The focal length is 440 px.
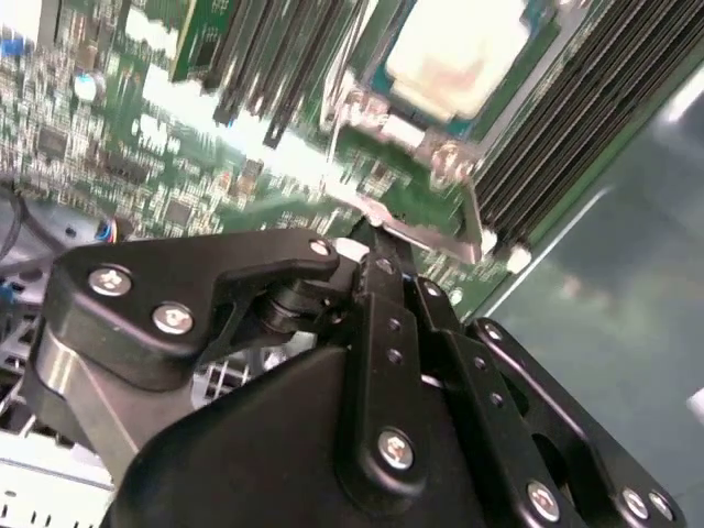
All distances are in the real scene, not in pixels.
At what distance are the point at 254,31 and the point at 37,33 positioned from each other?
3.11 inches

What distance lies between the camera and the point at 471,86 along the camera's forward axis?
168 mm

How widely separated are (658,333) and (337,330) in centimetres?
11.7

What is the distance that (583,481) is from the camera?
3.37 inches

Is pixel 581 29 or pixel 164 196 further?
pixel 164 196

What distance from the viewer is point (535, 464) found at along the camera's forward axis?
7.2cm

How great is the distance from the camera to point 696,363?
0.132m

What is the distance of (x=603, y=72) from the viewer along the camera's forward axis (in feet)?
0.563

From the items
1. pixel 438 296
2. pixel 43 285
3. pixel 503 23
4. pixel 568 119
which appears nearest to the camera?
pixel 438 296

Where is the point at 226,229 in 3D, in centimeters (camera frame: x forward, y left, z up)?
(21.2, 6.0, 1.6)

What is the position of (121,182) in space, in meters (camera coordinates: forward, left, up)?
(0.197, 0.104, 0.036)

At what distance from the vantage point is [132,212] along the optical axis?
0.206m

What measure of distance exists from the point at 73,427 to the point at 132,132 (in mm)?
145

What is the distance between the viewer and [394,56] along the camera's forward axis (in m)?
0.162

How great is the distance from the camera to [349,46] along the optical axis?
0.165 metres

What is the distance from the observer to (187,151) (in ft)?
0.622

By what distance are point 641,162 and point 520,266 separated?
0.065m

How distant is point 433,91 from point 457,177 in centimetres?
4.1

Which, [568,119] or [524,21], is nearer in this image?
[524,21]

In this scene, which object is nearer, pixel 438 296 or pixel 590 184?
pixel 438 296

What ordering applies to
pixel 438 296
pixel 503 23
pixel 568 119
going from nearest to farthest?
pixel 438 296, pixel 503 23, pixel 568 119

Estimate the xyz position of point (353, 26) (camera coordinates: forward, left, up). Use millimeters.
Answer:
(161, -1, 88)

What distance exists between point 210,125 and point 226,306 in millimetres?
116
